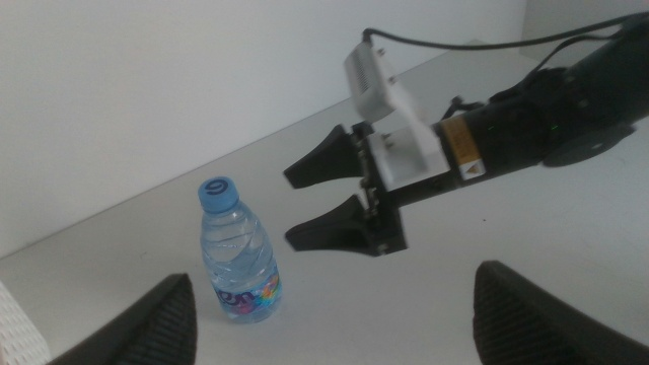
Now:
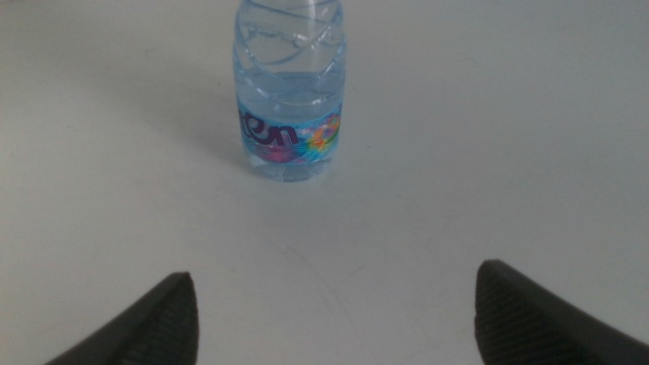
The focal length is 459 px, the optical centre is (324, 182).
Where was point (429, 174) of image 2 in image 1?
[345, 290]
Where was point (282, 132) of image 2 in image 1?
[243, 296]
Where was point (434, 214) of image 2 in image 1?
[353, 317]
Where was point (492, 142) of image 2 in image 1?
hidden
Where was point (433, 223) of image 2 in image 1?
[353, 323]
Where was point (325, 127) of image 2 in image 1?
[268, 284]
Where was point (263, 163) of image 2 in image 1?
[237, 316]
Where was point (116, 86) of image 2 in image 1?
[126, 289]
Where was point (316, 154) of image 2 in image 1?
[269, 300]
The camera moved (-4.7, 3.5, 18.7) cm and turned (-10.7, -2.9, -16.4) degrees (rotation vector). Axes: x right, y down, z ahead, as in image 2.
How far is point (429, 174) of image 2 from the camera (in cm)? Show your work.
Same point in image 1: (345, 290)
Lens distortion: small
With the camera's turn undone = (345, 290) rotated by (10.7, 2.9, 16.4) degrees = (349, 208)
Parallax in x = 349 - 429 = -80 px
Pixels from centre = 349 - 324 = 25 px
Depth = (focal length * move right - pixels from centre * move ahead) / parallax = (459 * (-4.7) - 25 * 18.7) / (-80) = (-2157.3 - 467.5) / (-80) = -2624.8 / (-80) = 32.8 cm
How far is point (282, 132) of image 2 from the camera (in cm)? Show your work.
Same point in image 1: (243, 296)
Lens distortion: small
With the camera's turn undone = (243, 296) rotated by (10.7, 2.9, 16.4) degrees = (252, 185)
Parallax in y = 185 - 132 = 53 px
Pixels from centre = 185 - 182 = 3 px
Depth = (focal length * move down - pixels from centre * move ahead) / parallax = (459 * 3.5 - 3 * 18.7) / 53 = (1606.5 - 56.1) / 53 = 1550.4 / 53 = 29.3 cm
